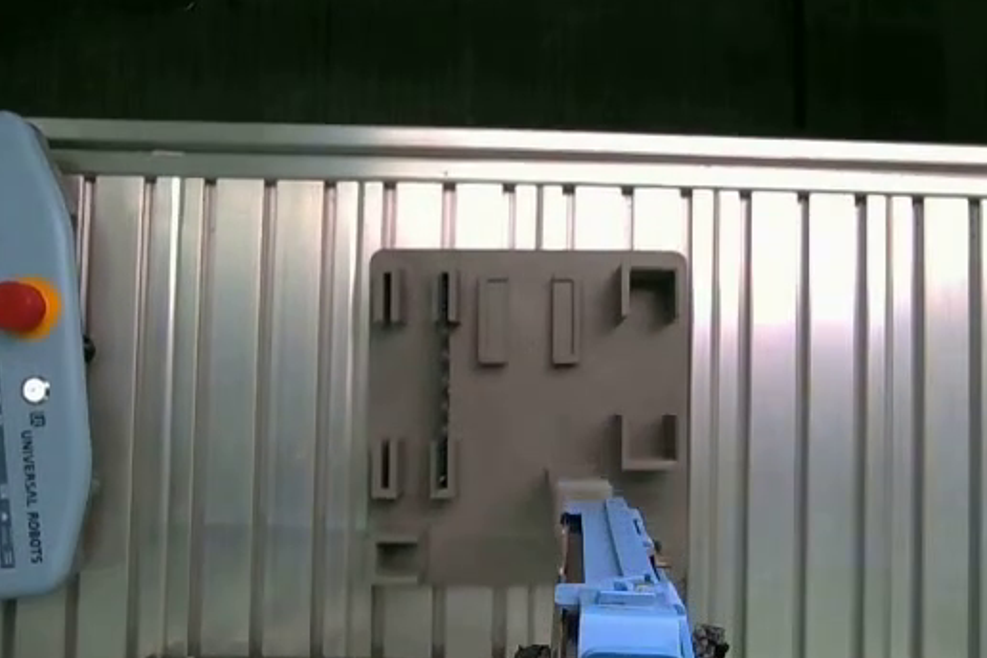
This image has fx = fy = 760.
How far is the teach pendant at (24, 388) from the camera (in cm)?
46.0
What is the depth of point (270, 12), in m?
1.316
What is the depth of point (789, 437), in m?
0.505
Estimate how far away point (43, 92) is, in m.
1.302
